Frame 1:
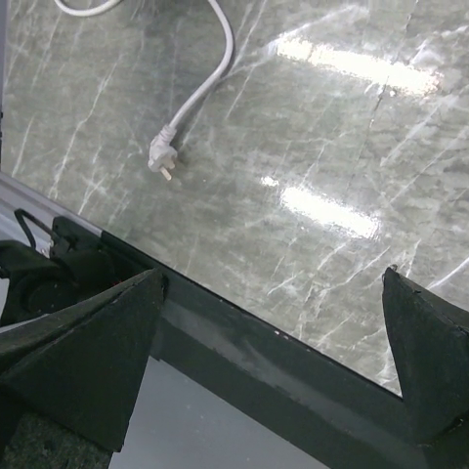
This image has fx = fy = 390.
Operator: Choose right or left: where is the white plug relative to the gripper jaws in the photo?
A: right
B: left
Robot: B
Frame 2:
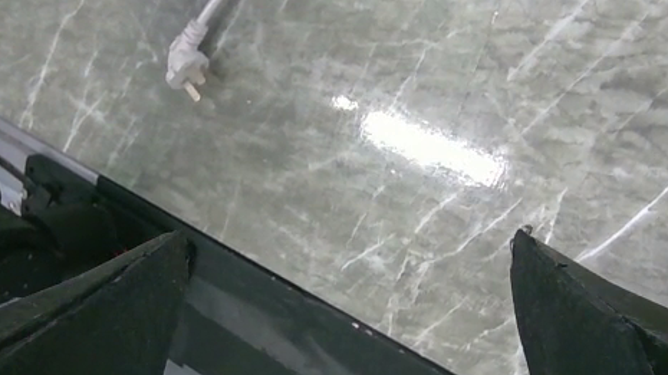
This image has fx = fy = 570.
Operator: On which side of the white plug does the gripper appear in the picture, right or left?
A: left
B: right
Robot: B
